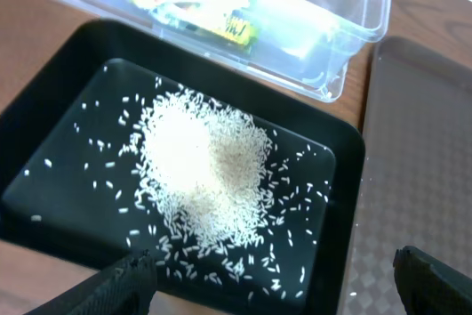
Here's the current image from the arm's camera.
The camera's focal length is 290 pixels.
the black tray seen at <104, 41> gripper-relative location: Left 6.0 inches, up 2.2 inches, forward 8.1 inches
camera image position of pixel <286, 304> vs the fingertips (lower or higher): Lower
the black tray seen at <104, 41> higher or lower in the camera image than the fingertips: Higher
